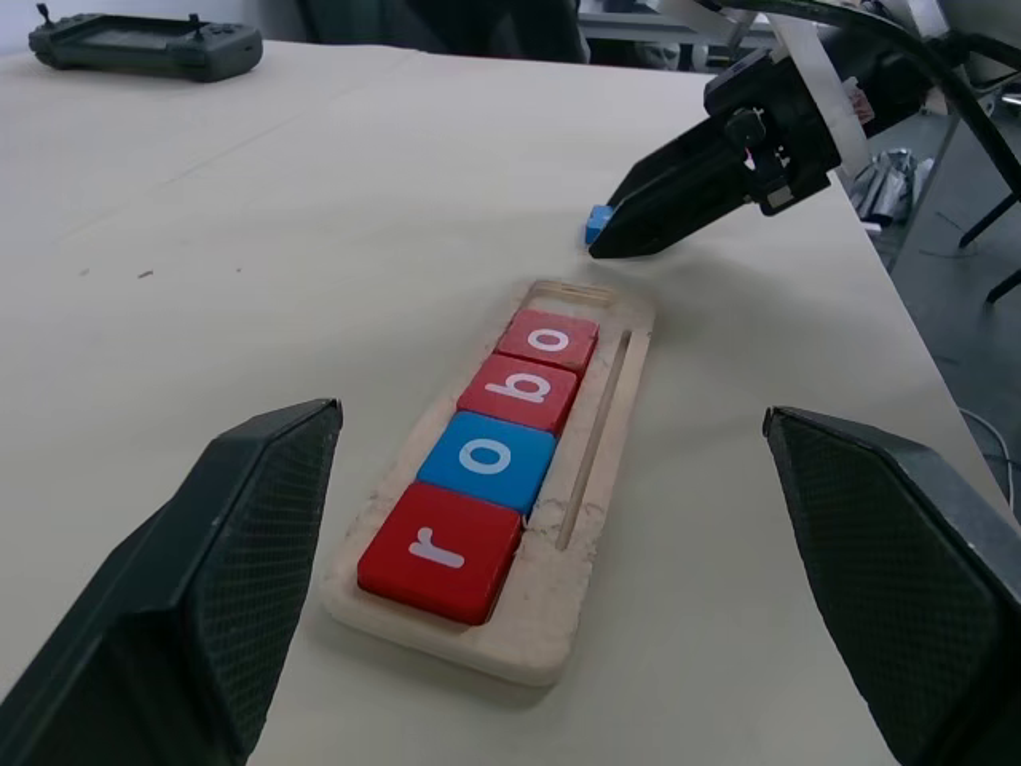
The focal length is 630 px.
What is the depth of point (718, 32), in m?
0.239
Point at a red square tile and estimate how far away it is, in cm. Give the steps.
Pixel: (437, 557)
Endpoints: (378, 530), (506, 573)
Span in pixels = √((506 - 378)² + (573 - 530)²) = 135 px
Physical span ≈ 3.5 cm
Depth = focal length · physical span / span in pixels = 630 · 3.5 / 135 = 16.3 cm
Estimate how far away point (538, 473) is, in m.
0.181
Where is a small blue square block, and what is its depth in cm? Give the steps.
Pixel: (487, 458)
Endpoints: (439, 442), (543, 477)
Span in pixels = √((543 - 439)² + (477 - 442)²) = 110 px
Physical span ≈ 3.4 cm
Depth = focal length · physical span / span in pixels = 630 · 3.4 / 110 = 19.5 cm
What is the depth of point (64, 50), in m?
0.581
